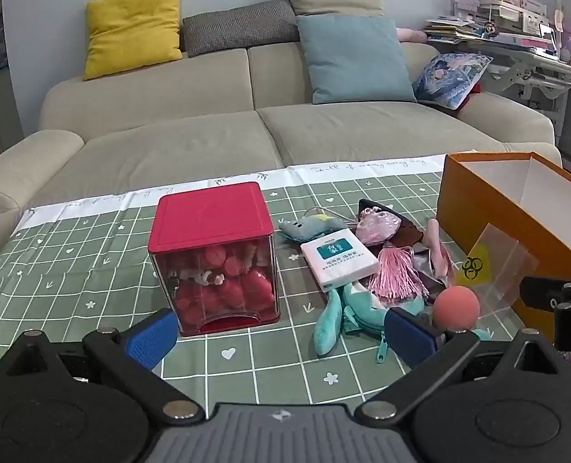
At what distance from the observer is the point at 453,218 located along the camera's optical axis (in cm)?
47.3

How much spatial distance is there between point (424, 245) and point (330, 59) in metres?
1.06

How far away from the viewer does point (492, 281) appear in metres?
0.34

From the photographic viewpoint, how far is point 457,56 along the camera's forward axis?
1160 mm

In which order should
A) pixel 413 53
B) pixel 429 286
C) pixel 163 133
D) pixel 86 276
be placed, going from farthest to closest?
pixel 413 53 → pixel 163 133 → pixel 86 276 → pixel 429 286

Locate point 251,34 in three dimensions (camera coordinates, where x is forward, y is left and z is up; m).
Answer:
(1.258, 0.141, 0.844)

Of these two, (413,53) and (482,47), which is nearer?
(482,47)

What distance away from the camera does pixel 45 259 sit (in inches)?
17.94

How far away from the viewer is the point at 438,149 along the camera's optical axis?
829 mm

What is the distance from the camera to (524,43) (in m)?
0.94

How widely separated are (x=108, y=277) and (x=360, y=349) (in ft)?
1.11

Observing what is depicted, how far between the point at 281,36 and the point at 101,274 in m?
1.27

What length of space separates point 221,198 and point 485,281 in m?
0.32

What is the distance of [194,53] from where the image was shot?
4.100 feet

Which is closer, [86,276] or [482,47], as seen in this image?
[86,276]

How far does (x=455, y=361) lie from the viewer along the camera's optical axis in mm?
72

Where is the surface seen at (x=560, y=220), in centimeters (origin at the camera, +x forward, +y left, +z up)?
(43.1, -46.9, 1.9)

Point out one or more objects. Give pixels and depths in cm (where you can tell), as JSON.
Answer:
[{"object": "salmon foam ball", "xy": [457, 307], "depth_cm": 30.6}, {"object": "small grey-blue plush", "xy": [311, 229], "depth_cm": 45.3}, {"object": "white tissue pack", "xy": [340, 262], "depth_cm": 37.3}, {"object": "pink tassel", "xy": [395, 275], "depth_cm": 35.9}, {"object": "teal plush", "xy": [328, 325], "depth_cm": 30.9}, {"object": "empty orange box", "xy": [521, 200]}]
